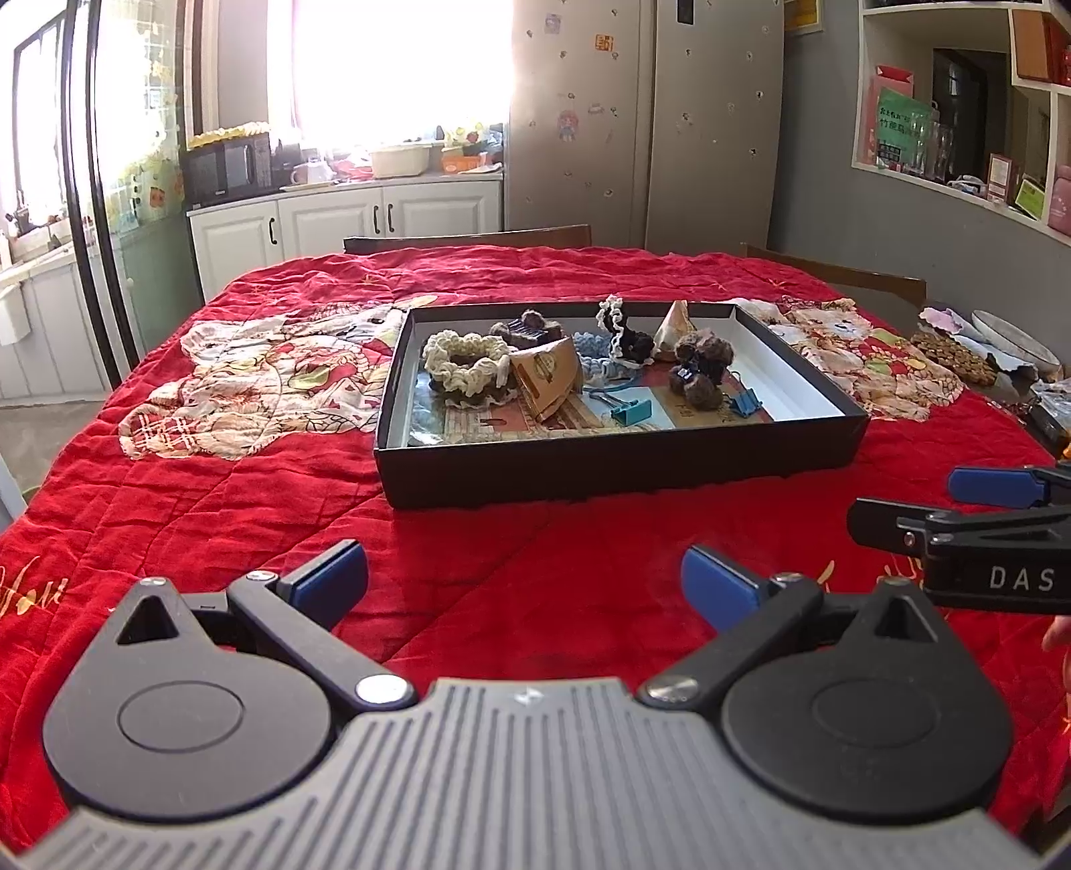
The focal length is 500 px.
| Euclidean distance the blue binder clip at pixel (747, 403) to the teal binder clip at pixel (633, 410) | 3.8 inches |
| the fridge camera range | 52.3 inches |
| the tan paper wedge physical width | 1.7 inches |
| camera-nearest of the teal binder clip at pixel (633, 410) and the shallow black box | the shallow black box |
| the red quilt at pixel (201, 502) distance from lens | 10.6 inches |
| Distance (the red quilt, the tan paper wedge at pixel (549, 375)) | 9.8 inches |
